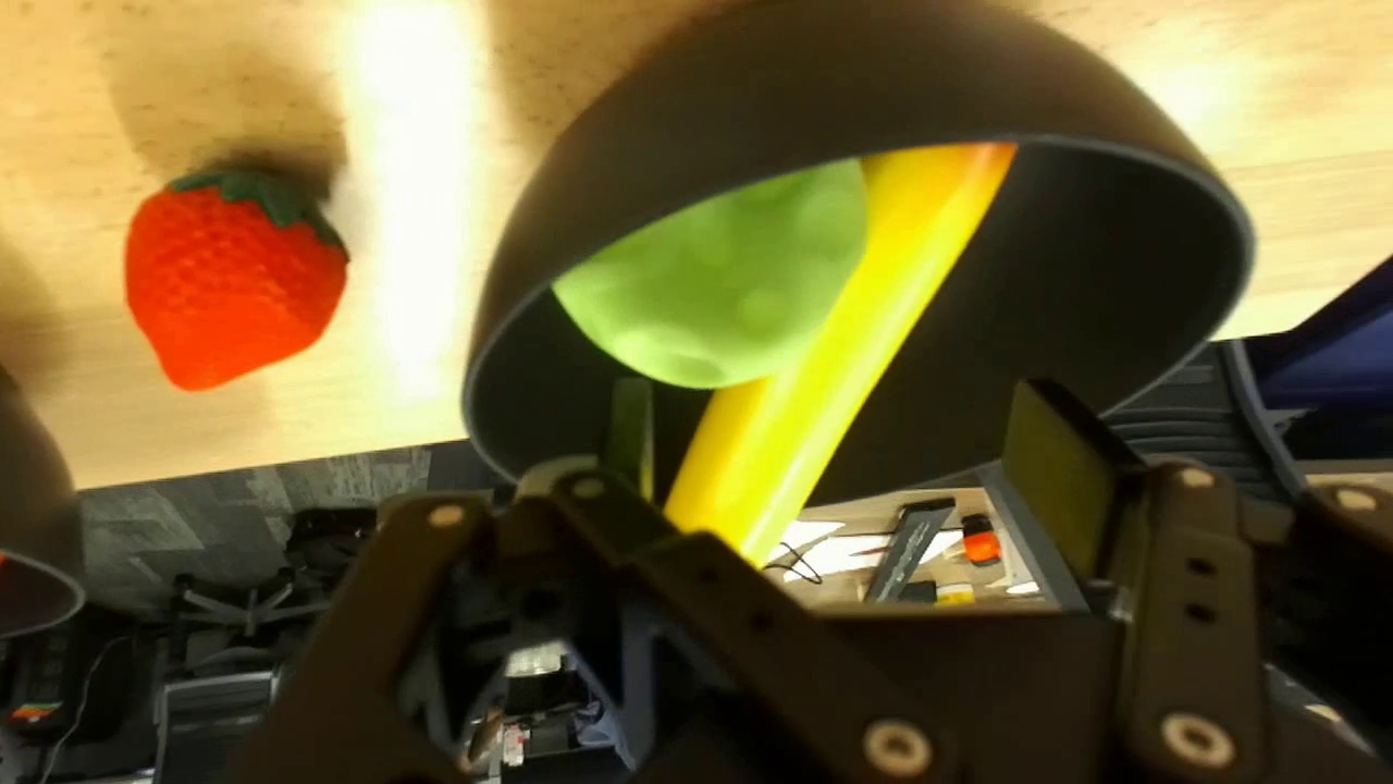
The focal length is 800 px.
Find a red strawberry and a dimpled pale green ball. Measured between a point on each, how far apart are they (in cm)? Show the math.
Red strawberry: at (234, 248), depth ~ 16.4 cm
Dimpled pale green ball: at (703, 297), depth ~ 14.6 cm
Difference in the image plane ~ 9.7 cm
Depth difference = 16.4 - 14.6 = 1.8 cm
Total distance = sqrt(difference in the image plane**2 + depth difference**2) = sqrt(9.7**2 + 1.8**2) = 9.9 cm
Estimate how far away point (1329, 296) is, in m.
0.303
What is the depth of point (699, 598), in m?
0.088
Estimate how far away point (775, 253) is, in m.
0.143
